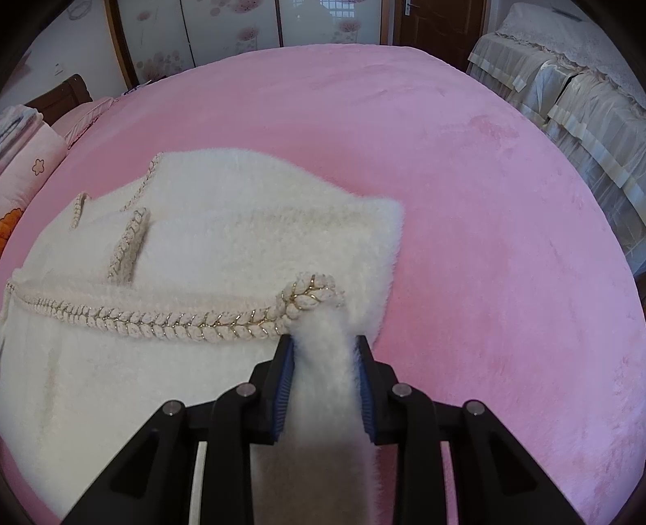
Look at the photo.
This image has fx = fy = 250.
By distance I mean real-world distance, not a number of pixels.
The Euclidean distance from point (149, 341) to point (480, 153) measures 13.9 inches.
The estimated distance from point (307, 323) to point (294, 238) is 2.2 inches.
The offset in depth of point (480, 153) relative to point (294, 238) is 3.0 inches.
